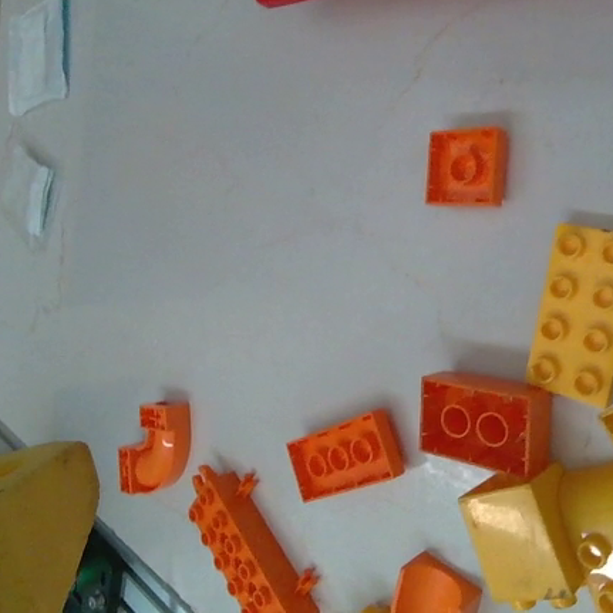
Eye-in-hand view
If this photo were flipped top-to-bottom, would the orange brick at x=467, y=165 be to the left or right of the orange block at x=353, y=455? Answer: right
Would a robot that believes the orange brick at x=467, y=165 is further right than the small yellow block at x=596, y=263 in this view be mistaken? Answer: yes
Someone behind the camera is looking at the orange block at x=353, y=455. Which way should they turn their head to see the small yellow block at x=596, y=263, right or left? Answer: right
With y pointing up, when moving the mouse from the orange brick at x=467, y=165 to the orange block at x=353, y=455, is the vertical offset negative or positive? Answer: negative
